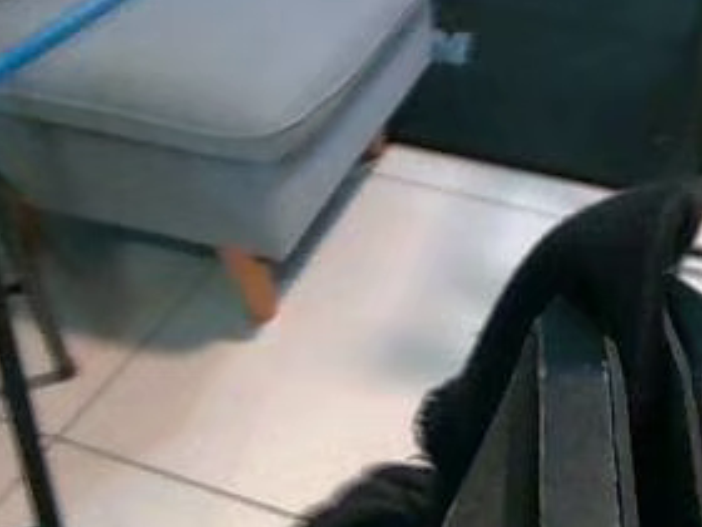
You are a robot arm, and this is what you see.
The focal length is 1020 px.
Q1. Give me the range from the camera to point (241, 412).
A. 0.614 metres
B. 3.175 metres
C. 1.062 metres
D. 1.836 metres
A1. C.

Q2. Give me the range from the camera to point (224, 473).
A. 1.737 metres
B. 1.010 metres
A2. B.

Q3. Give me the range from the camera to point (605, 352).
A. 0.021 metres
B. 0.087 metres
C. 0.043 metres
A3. B.

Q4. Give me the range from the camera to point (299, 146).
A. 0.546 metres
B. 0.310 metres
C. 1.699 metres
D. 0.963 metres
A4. D.

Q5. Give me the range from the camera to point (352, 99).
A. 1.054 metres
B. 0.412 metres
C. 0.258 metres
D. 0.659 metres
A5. A.

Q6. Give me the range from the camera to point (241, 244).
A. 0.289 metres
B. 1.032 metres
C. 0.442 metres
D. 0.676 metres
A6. B.

